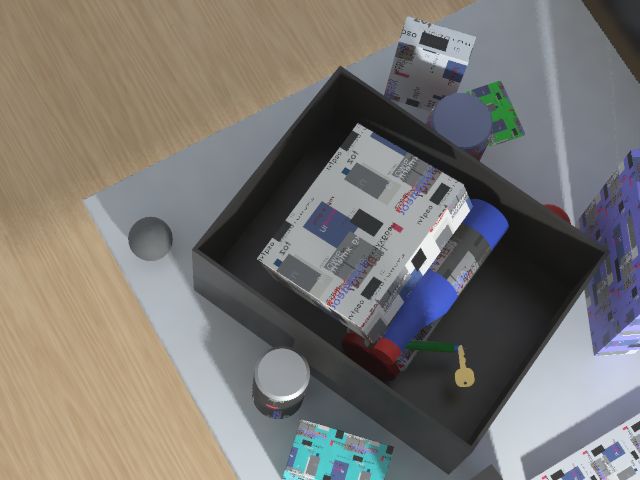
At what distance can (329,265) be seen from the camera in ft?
5.356

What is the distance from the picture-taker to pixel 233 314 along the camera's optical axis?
5.801 feet

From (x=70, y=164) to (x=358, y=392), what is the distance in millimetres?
1247

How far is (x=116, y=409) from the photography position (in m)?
2.617

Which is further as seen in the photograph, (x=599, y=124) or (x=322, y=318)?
(x=599, y=124)

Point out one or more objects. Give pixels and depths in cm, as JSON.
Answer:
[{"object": "ball", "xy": [150, 238], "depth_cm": 175.5}, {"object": "card", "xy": [500, 112], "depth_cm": 190.4}]

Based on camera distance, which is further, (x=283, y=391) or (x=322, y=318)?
(x=322, y=318)

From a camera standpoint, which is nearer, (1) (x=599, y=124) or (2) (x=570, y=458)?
(2) (x=570, y=458)

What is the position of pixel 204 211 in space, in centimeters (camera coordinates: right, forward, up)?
(-15.2, 183.0, 3.7)

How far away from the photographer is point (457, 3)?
2937 millimetres

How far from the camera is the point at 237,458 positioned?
1732mm

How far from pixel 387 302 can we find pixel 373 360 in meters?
0.117

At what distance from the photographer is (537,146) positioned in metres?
1.893

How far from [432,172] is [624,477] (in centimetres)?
46.1

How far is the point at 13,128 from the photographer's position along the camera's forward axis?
2778 millimetres

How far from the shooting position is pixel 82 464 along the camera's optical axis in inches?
101.61

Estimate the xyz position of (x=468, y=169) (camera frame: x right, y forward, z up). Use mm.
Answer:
(183, 1722, 87)

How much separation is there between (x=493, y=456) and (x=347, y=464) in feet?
0.690
